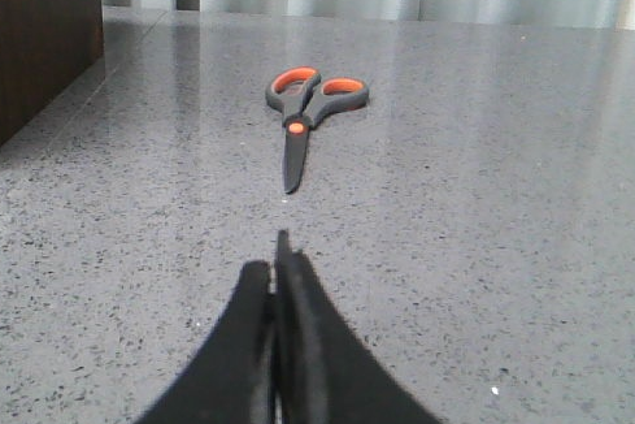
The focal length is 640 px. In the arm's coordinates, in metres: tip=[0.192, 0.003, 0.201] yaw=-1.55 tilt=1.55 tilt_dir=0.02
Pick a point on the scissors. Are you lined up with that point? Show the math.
Scissors: at (304, 113)
Going straight down, the gripper lands: below the picture
Gap right in the picture ≈ 0.022 m
Gap up in the picture ≈ 0.331 m
Picture right, in the arm's axes = (cos(yaw), sin(yaw)) = (cos(-1.55), sin(-1.55)) = (0.021, -1.000)
Picture up, in the arm's axes = (-sin(yaw), cos(yaw)) = (1.000, 0.021)
Move = gap right × picture right + gap up × picture up = 0.022 × (0.021, -1.000) + 0.331 × (1.000, 0.021) = (0.331, -0.015) m
Target = tip + move = (0.192, 0.003) + (0.331, -0.015) = (0.523, -0.012) m
Length of the move = √(0.331² + (-0.015)²) = 0.331 m
Lined up (within 0.02 m)? 0.331 ≥ 0.02, so no
